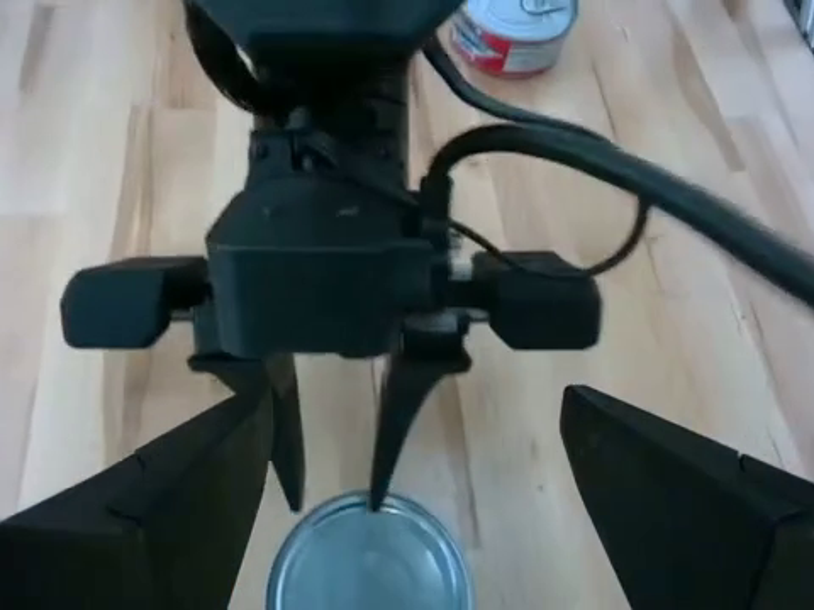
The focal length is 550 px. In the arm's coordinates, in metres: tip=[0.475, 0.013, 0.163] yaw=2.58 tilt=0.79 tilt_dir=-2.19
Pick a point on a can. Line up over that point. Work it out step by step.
Can: at (370, 551)
Going straight down, the gripper lands at: (384, 483)
Error right in the image ≈ -0.004 m
Error up in the image ≈ -0.024 m
Image right, in the arm's axes = (cos(yaw), sin(yaw)) = (cos(2.58), sin(2.58)) = (-0.846, 0.533)
Image up, in the arm's axes = (-sin(yaw), cos(yaw)) = (-0.533, -0.846)
Move = error right × image right + error up × image up = -0.004 × (-0.846, 0.533) + (-0.024) × (-0.533, -0.846) = (0.016, 0.018) m
New position = tip + move = (0.475, 0.013) + (0.016, 0.018) = (0.491, 0.031) m
Distance to move = √(0.016² + 0.018²) = 0.024 m
Lined up to begin with (within 0.02 m)? 0.024 ≥ 0.02, so no
